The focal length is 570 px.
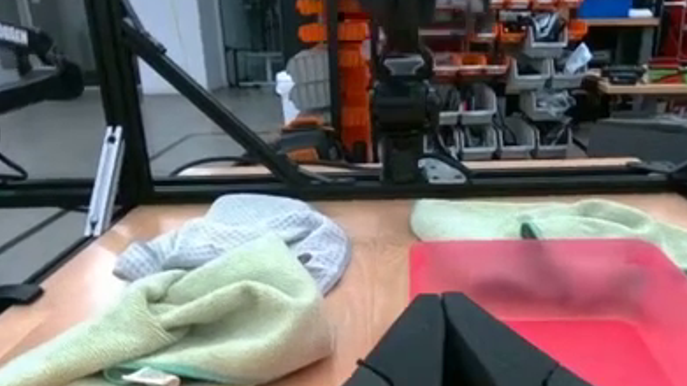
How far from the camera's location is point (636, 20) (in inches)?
166.87

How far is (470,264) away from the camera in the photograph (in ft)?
1.433

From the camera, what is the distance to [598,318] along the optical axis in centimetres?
43.4

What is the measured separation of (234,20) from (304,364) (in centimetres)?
519.0

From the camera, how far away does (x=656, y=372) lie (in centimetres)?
36.7

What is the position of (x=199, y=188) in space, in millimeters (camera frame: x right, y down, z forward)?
(-194, -5, 791)

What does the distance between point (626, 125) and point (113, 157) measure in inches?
75.26

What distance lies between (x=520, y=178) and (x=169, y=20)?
501.9 cm

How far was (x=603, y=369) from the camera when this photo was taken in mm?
376

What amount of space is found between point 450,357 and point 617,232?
0.493m

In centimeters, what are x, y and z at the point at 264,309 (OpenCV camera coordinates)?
(-5.3, 8.0, 38.8)

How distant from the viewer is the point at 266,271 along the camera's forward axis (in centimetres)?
42.1

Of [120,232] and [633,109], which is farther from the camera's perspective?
[633,109]

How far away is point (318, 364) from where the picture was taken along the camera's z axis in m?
0.406

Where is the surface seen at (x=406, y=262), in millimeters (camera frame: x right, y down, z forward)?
(64, 70, 563)

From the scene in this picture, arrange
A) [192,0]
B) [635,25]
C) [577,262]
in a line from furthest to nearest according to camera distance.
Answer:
[192,0] → [635,25] → [577,262]

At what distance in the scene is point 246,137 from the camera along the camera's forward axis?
0.751 meters

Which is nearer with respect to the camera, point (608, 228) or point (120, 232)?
point (608, 228)

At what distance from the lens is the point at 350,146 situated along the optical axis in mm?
2750

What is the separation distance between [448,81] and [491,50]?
22.2 cm

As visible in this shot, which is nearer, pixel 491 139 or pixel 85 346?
pixel 85 346

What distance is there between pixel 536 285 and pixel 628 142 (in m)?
1.874

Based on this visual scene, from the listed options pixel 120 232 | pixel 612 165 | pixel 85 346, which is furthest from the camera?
pixel 612 165
